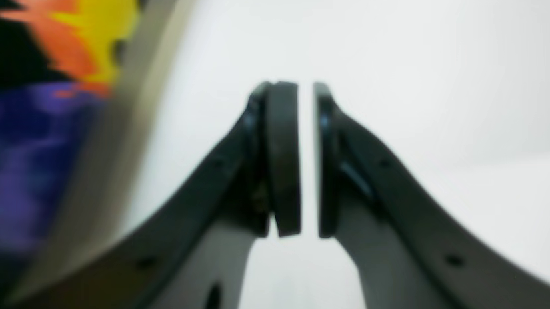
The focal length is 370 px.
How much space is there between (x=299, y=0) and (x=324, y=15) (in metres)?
0.018

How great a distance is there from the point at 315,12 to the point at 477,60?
4.33 inches

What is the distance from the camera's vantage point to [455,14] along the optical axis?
23.2 cm

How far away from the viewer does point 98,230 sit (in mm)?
187

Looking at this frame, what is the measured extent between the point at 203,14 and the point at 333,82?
0.087 m

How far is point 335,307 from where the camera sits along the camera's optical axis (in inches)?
7.39

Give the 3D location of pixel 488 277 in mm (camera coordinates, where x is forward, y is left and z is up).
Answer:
(52, -31, -18)

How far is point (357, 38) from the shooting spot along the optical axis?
221 mm

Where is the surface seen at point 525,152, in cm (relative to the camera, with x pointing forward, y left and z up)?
(21.6, -15.6, 0.1)

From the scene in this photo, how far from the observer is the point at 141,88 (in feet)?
0.668

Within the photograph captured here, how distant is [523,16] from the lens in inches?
9.30

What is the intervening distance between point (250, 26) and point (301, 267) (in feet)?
0.460

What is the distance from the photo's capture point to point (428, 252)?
0.057 meters

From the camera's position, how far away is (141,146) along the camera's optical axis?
0.647ft

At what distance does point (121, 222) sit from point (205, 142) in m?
0.057

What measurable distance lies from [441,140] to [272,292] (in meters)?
0.130

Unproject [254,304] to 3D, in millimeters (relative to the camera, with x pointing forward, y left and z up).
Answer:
(186, 10, -74)

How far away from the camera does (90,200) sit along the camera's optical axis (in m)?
0.190
